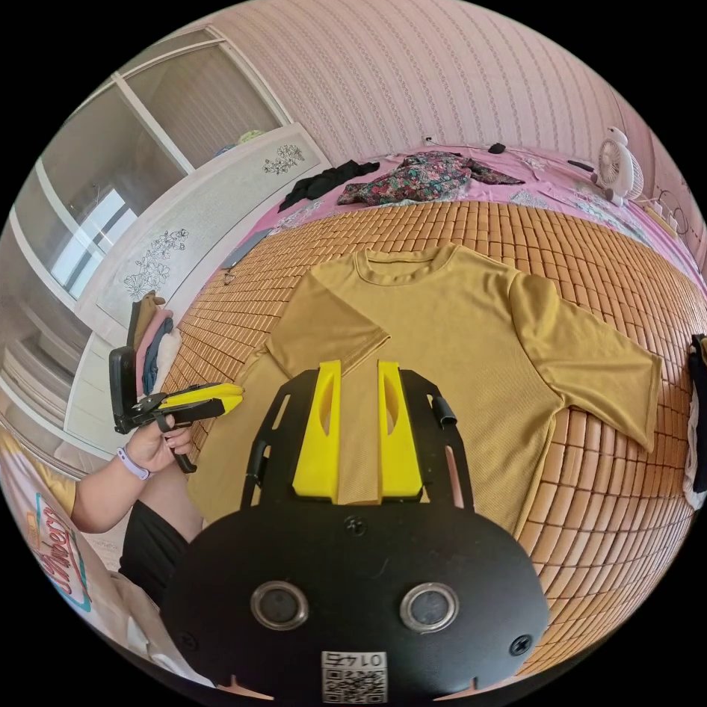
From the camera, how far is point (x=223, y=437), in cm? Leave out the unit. 27.0
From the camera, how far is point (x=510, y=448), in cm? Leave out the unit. 13.6
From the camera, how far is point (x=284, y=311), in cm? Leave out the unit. 36.4
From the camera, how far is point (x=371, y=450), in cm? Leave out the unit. 18.6
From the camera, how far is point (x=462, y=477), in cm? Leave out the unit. 5.7
